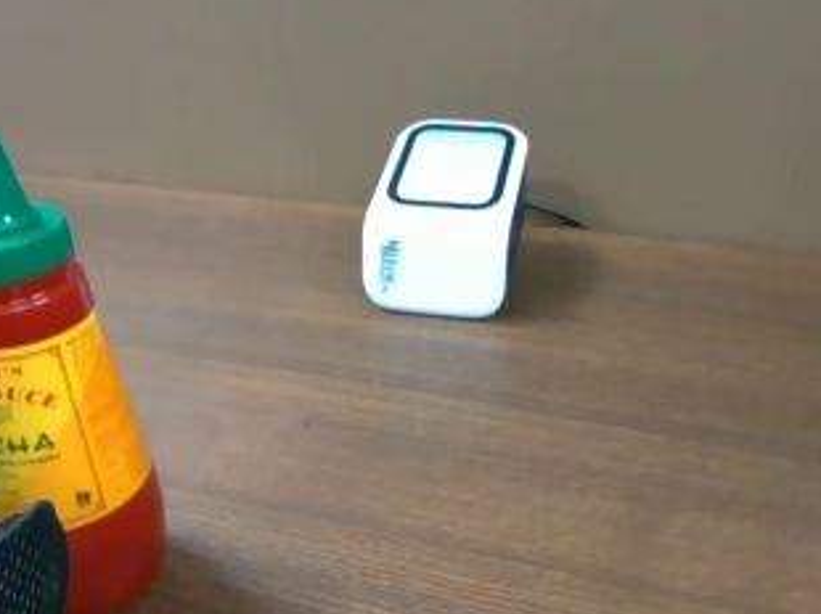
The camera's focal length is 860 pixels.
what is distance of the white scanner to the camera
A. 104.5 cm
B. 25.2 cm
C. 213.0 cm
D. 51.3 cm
D.
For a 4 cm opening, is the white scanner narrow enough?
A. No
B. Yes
A.
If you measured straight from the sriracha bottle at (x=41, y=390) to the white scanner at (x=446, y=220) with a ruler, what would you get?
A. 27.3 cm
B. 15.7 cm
A.
